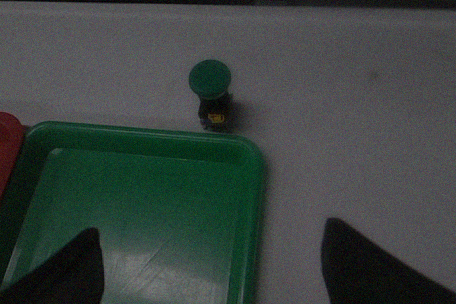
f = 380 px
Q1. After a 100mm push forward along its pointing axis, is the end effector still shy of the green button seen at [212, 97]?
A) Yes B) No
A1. A

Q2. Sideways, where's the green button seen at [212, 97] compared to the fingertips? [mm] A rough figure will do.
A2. 1mm to the left

